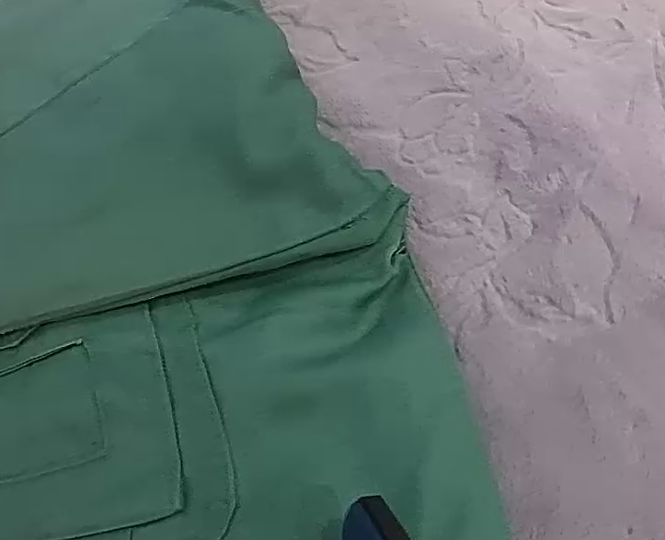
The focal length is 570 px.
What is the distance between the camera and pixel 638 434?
136 millimetres

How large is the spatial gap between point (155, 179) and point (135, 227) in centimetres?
1.8

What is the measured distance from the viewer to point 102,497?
0.489 feet

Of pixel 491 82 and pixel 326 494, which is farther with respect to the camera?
pixel 491 82

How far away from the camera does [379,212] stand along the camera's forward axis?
0.161 meters

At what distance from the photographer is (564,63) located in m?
0.174

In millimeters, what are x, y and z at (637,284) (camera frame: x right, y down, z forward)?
(91, 1, 149)

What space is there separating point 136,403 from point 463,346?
98mm

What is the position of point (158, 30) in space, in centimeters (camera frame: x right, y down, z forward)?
(-6.1, -9.5, 20.0)

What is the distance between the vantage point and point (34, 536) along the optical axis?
0.480 feet

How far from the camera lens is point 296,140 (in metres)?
0.170

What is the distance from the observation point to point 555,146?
0.166 meters

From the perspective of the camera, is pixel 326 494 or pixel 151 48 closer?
pixel 326 494

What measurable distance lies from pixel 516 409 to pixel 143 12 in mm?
197

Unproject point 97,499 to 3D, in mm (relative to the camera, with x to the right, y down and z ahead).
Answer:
(-68, 69, 149)

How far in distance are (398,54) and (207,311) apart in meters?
0.109

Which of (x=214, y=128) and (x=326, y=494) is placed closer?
(x=326, y=494)

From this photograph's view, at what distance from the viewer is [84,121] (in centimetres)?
19.6

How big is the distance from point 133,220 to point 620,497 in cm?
17.1

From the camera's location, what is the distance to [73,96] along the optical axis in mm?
201

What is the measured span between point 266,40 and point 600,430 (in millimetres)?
159
